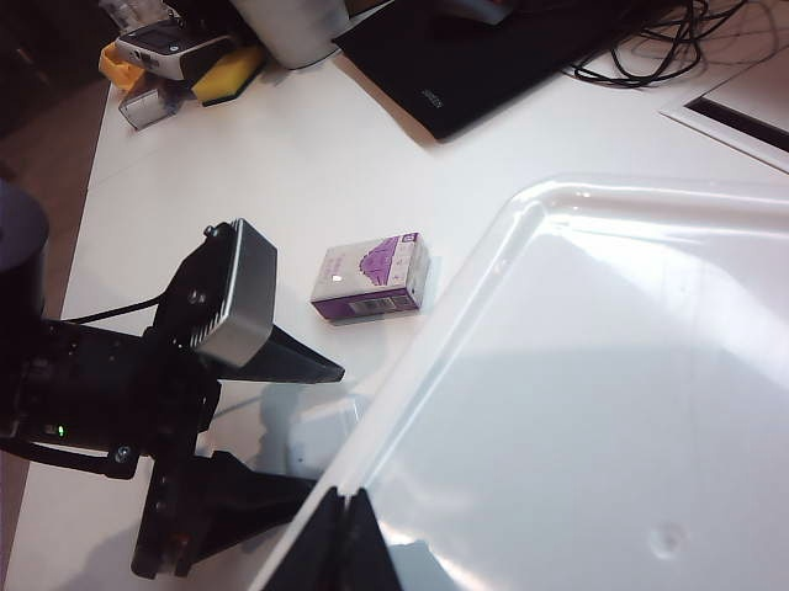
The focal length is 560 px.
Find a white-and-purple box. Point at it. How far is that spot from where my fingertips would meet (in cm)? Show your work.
Where the fingertips would meet: at (348, 511), depth ≈ 9.6 cm
White-and-purple box: at (376, 276), depth ≈ 37.9 cm
Ahead = object depth - fingertip depth = 37.9 - 9.6 = 28.3 cm
Right of the fingertips ≈ -0.8 cm
Down from the fingertips ≈ -4.9 cm
Straight-line distance = √(ahead² + right² + down²) = √(28.3² + (-0.8)² + (-4.9)²) = 28.7 cm
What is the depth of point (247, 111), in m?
0.77
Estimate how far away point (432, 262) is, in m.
0.41
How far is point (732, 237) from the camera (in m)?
0.32
